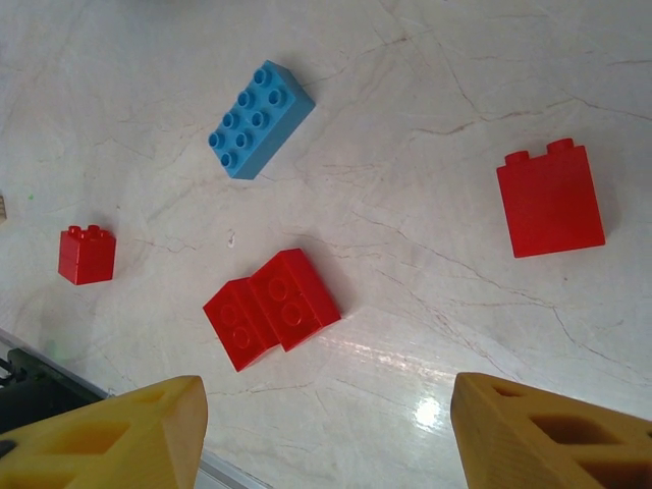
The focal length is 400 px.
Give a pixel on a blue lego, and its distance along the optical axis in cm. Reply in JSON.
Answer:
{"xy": [260, 121], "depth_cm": 22.4}

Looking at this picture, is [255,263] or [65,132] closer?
[255,263]

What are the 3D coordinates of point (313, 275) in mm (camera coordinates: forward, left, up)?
(228, 5, -17)

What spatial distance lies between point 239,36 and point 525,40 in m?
0.17

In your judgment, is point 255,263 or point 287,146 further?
point 255,263

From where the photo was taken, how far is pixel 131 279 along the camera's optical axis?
339 millimetres

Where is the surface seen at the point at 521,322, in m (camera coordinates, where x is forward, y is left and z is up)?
(0.178, -0.089, -0.034)

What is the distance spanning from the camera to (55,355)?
0.43 meters

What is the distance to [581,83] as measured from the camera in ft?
0.52

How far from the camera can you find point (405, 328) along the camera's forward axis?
208mm

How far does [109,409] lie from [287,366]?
18.7cm

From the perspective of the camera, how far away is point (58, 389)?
1.350 feet

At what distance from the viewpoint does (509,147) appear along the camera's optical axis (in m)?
0.17

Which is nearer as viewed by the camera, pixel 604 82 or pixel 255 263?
pixel 604 82

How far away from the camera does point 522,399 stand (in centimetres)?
7.5

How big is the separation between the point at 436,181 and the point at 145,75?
245 mm

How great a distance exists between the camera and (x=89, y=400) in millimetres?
382

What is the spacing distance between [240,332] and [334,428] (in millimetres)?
80

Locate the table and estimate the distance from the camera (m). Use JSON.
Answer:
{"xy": [458, 83], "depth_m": 0.184}
